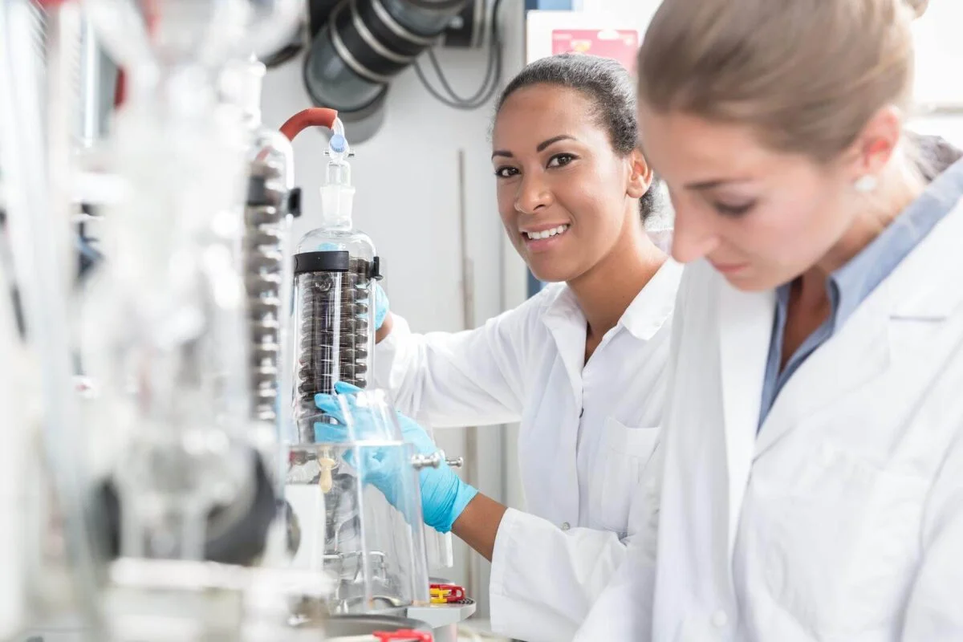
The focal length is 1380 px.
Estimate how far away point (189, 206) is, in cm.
84.2
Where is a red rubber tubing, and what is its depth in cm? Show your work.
Pixel: (309, 120)
Edge pixels: (281, 130), (337, 111)
Size in the image = sqrt((337 - 281)^2 + (130 - 111)^2) = 59 px
True size: about 5.9 cm
Depth = focal length * true size / size in the image = 1380 * 5.9 / 59 = 138.0 cm
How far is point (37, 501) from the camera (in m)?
0.816
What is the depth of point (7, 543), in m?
0.803
